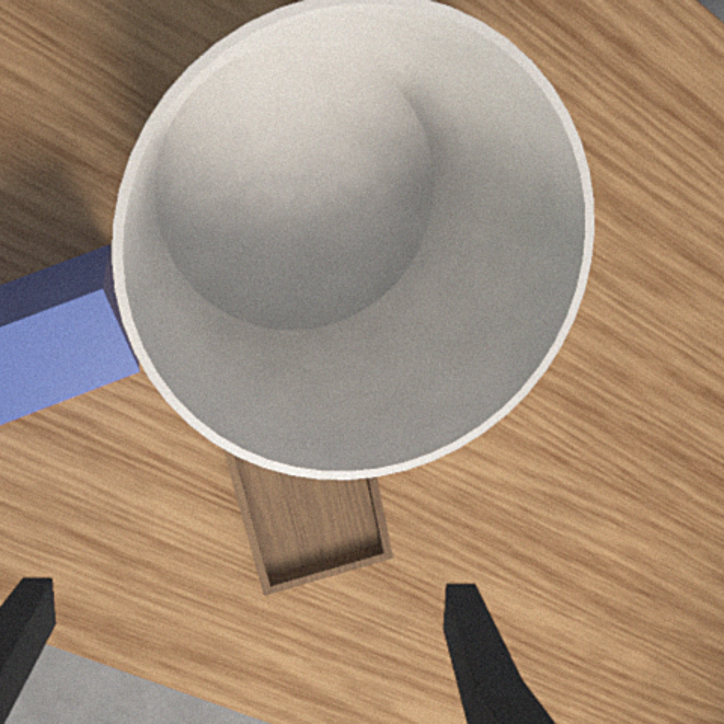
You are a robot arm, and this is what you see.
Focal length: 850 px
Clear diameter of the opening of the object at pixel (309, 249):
20 cm
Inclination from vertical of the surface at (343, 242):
90°
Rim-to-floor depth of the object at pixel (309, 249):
17 cm
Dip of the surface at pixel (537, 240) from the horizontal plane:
86°
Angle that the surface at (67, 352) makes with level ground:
0°
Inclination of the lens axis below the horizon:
65°
